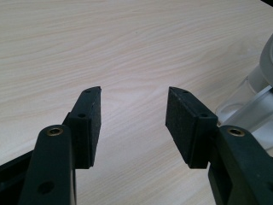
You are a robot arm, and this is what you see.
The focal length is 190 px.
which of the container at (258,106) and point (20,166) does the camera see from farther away container at (258,106)
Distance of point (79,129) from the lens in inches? 3
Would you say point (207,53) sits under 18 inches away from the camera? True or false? true
